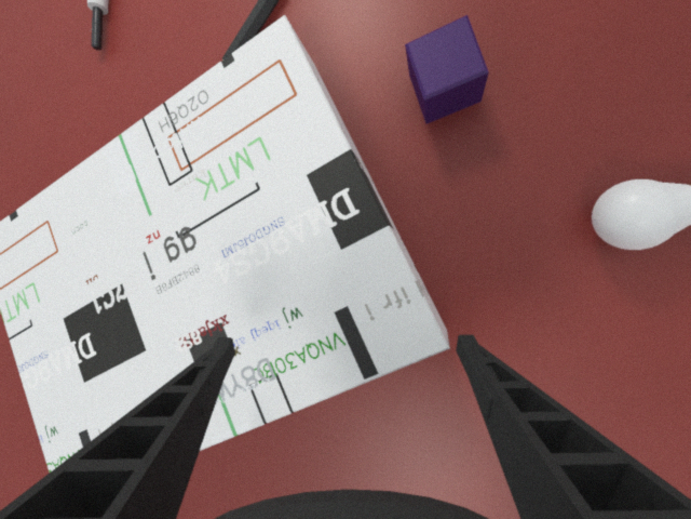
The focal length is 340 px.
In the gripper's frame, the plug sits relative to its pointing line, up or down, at 15.0 centimetres up.
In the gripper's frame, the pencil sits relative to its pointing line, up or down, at 14.0 centimetres up.
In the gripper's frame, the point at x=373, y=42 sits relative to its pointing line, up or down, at 12.7 centimetres up.
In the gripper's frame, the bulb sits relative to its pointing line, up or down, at 5.3 centimetres up.
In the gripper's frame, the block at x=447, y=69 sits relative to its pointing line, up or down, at 10.9 centimetres up.
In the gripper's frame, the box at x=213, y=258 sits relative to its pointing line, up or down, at 2.2 centimetres up.
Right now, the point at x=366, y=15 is 19.1 centimetres from the gripper tips.
